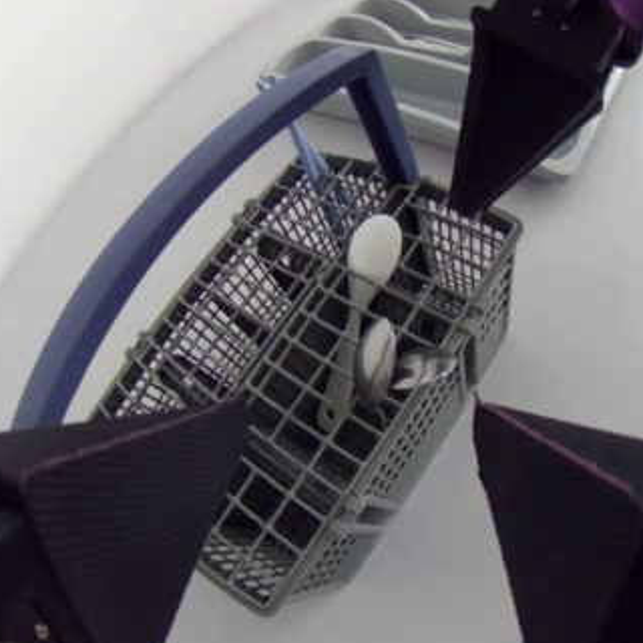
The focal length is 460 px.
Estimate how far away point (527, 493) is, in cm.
6.6
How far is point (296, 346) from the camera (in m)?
0.204
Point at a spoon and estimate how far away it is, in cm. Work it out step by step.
Location: (374, 248)
Edge pixels: (318, 416), (386, 215)
Size in pixels = sqrt((386 - 318)^2 + (416 - 215)^2) = 212 px
Physical size ≈ 9.9 cm
Depth = focal length * physical size / size in pixels = 460 * 9.9 / 212 = 21.5 cm
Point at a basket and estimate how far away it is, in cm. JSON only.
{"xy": [240, 338], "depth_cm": 21.7}
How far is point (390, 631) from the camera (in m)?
0.228
